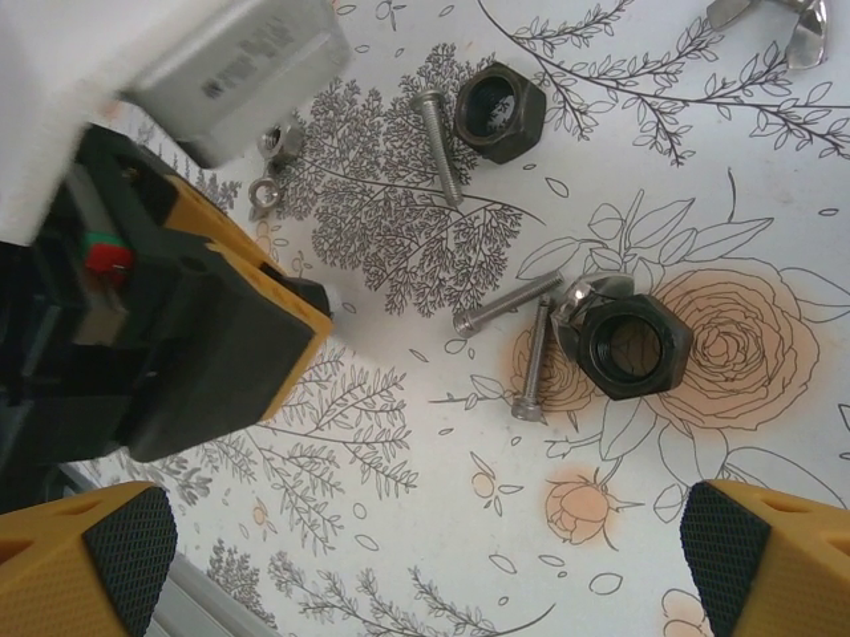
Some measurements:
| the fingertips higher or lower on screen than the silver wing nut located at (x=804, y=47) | lower |
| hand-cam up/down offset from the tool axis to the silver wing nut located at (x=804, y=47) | up by 7 centimeters |
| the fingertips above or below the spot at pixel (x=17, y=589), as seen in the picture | above |
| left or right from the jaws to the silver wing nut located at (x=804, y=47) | right |
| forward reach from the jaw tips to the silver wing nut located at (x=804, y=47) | 6 centimeters |
